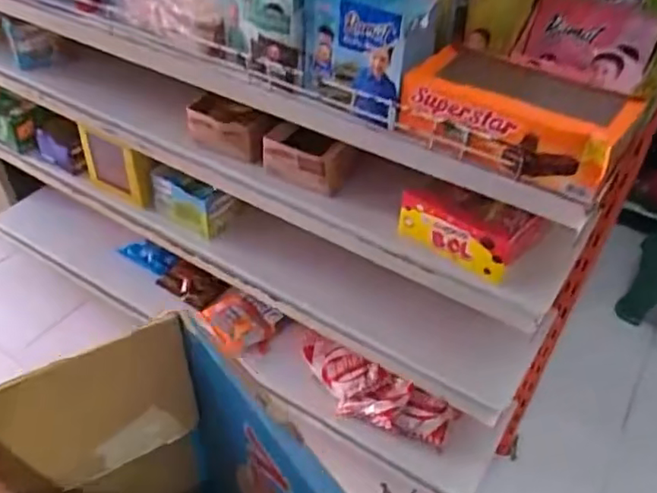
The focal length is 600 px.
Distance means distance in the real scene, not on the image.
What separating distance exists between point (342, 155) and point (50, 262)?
0.938 meters

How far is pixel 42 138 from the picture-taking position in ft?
3.758

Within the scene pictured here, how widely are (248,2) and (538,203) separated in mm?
368

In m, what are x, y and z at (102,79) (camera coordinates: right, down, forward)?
(-0.372, -0.274, 0.976)

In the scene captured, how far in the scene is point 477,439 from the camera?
1028 millimetres

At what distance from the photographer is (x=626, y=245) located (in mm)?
1643

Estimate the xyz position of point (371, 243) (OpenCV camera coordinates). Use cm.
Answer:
(5.2, -0.4, 74.0)

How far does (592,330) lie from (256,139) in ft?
3.586

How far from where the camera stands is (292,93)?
2.227 feet

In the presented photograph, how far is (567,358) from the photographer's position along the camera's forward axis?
147.0cm

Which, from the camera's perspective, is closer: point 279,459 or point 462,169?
point 279,459

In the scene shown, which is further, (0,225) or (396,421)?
(0,225)

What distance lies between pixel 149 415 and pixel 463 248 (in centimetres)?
38.0

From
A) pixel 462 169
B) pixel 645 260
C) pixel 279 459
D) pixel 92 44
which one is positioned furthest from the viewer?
pixel 645 260

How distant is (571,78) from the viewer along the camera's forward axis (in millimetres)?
598

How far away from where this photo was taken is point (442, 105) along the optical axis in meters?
0.580

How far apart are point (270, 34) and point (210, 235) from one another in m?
0.450

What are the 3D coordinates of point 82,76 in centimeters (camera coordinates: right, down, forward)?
(-41.2, -28.5, 99.4)

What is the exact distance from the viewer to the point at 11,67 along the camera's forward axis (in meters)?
1.012

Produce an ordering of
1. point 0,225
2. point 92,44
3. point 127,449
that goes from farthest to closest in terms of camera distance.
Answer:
point 0,225 → point 92,44 → point 127,449

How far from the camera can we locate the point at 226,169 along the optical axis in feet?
2.788

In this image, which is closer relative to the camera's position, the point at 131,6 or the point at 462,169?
the point at 462,169

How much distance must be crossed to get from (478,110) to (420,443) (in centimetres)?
64.5
